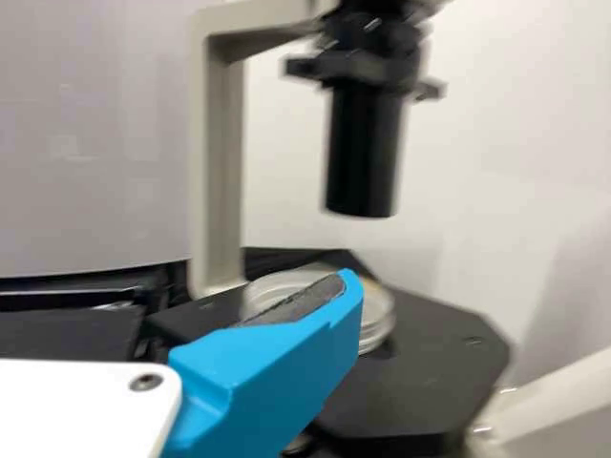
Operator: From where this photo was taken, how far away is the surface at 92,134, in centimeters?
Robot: 36.6 cm.
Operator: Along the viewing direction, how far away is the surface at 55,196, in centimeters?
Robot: 36.6 cm.
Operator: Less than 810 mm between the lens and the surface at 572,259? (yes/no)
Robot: Yes.
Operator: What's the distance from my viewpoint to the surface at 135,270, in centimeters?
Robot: 39.8 cm.
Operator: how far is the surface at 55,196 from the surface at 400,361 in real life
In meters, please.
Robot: 0.311 m.
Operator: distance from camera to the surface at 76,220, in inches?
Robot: 14.8 in.
